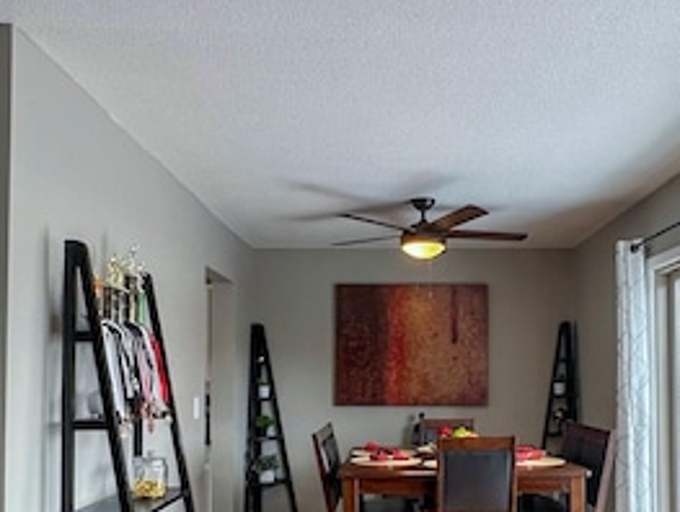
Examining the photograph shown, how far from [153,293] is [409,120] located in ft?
4.17

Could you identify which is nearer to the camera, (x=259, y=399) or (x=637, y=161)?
(x=637, y=161)

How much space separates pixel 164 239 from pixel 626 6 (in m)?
2.32

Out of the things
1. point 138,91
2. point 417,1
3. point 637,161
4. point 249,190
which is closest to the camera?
point 417,1

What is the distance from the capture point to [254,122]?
2984mm

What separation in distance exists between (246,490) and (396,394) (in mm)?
1329

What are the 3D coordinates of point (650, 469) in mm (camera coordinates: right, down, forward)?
(1672, 1147, 3605)

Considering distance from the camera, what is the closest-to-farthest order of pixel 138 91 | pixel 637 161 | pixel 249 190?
1. pixel 138 91
2. pixel 637 161
3. pixel 249 190

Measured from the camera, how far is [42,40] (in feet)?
7.70

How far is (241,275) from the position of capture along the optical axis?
5331 mm

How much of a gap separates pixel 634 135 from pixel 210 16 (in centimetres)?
180

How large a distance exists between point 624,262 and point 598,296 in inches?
34.7

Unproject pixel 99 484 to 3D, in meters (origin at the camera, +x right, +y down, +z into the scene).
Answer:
(-0.88, 0.86, 2.67)

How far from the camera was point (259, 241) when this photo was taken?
217 inches

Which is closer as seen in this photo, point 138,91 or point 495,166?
point 138,91

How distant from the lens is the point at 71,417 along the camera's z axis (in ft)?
7.54

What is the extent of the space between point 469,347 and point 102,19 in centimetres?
389

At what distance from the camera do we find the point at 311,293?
5.66 metres

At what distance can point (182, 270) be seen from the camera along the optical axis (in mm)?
3857

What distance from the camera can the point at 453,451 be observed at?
3132mm

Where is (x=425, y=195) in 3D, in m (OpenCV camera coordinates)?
(0.48, -0.31, 3.98)

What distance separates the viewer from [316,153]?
3.35m

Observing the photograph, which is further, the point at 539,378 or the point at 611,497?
the point at 539,378
